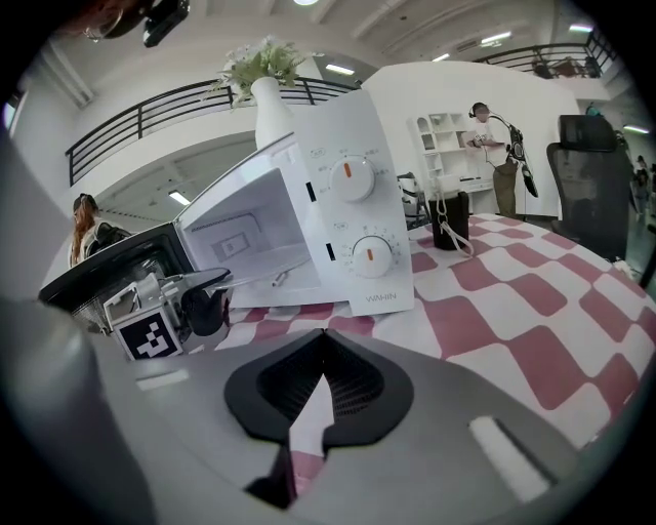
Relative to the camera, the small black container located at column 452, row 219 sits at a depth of 0.252 m.
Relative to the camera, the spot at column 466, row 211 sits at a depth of 0.238 m.
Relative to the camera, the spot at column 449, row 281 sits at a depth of 0.205 m.
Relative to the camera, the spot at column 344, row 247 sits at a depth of 0.161 m.
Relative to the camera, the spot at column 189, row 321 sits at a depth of 0.143 m.
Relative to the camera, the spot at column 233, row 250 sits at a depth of 0.419 m.
